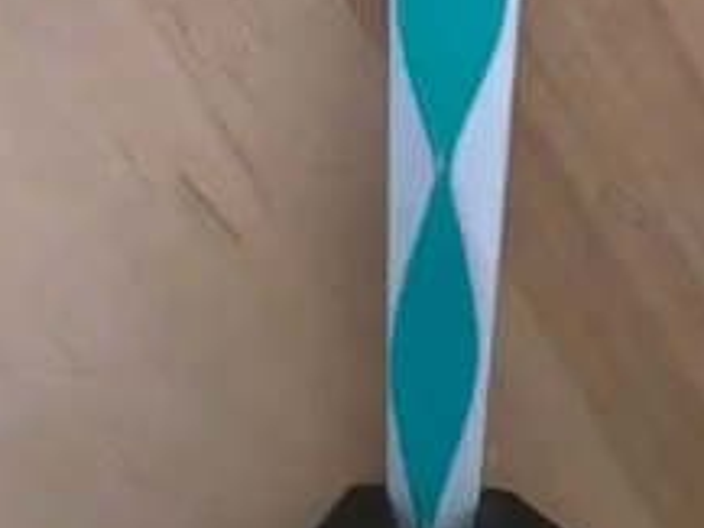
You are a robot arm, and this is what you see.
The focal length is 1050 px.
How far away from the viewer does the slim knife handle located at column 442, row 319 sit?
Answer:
100mm
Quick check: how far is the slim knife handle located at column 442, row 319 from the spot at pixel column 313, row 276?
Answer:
14mm
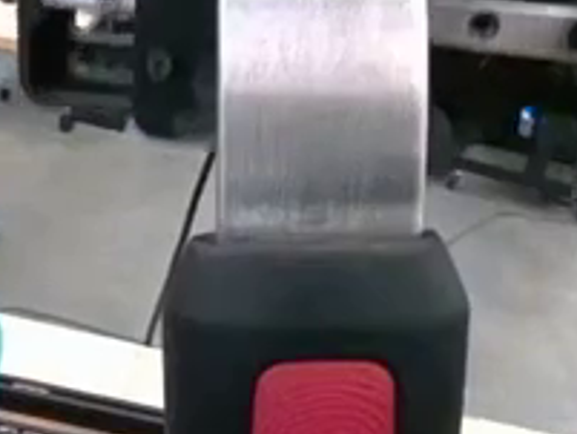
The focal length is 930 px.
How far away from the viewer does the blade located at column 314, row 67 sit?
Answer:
79mm
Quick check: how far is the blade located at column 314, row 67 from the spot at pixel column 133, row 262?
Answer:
2722mm
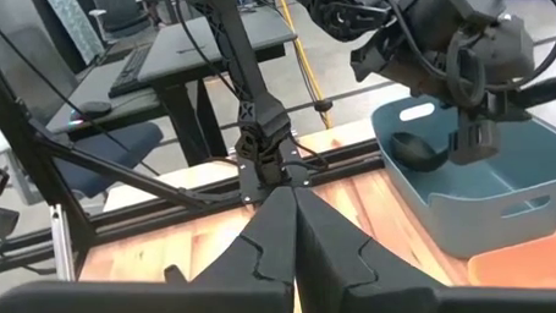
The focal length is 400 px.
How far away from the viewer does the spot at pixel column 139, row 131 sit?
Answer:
1664mm
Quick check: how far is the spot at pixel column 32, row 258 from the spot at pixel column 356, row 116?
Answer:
2232mm
